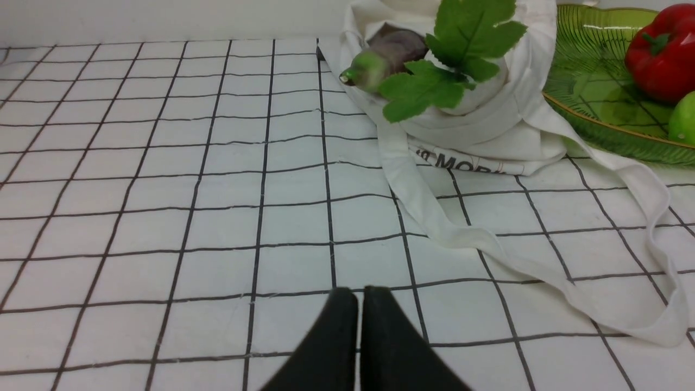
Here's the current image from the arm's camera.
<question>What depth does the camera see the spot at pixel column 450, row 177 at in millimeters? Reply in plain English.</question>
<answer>The depth is 371 millimetres.</answer>
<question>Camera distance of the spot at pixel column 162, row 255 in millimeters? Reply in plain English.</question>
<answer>311 millimetres.</answer>
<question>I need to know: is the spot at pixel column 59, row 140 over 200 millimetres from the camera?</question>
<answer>yes</answer>
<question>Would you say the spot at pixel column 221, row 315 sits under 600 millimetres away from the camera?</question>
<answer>yes</answer>
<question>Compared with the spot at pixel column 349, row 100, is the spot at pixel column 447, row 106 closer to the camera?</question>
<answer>yes</answer>
